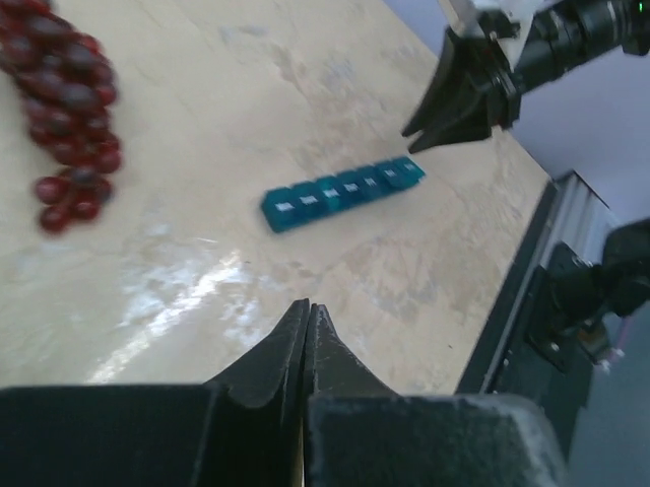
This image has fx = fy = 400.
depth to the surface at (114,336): 28.4cm.
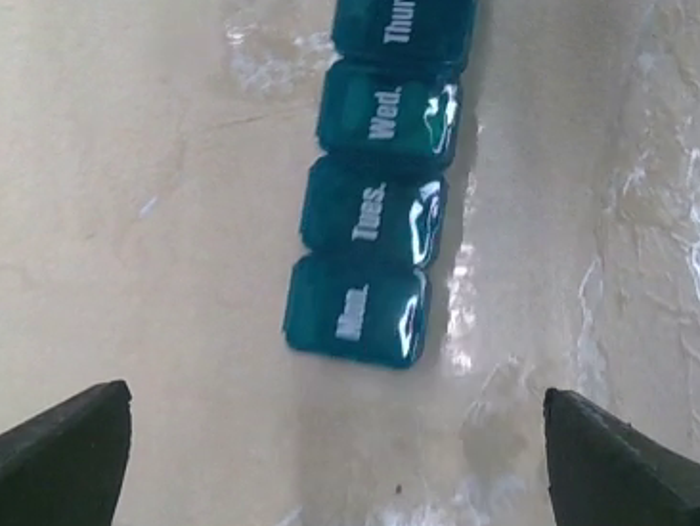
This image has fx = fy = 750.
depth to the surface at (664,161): 21.2cm.
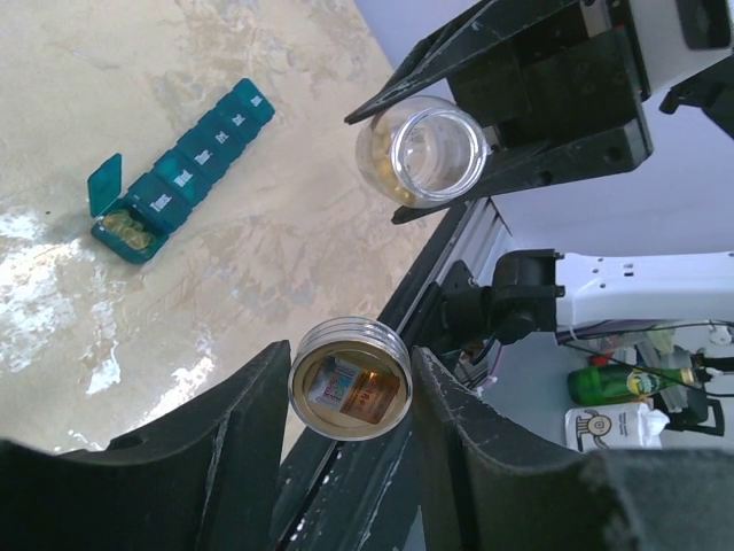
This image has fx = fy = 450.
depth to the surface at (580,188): 69.9cm.
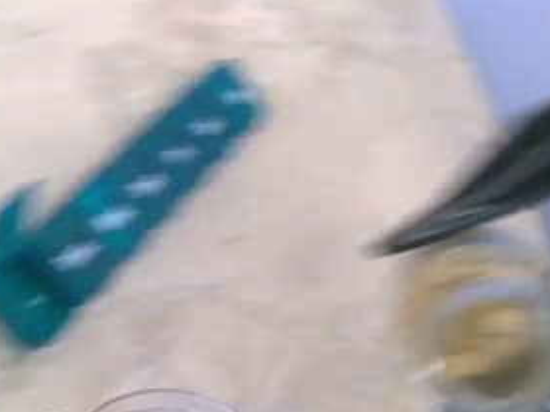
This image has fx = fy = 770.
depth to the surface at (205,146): 39.8cm.
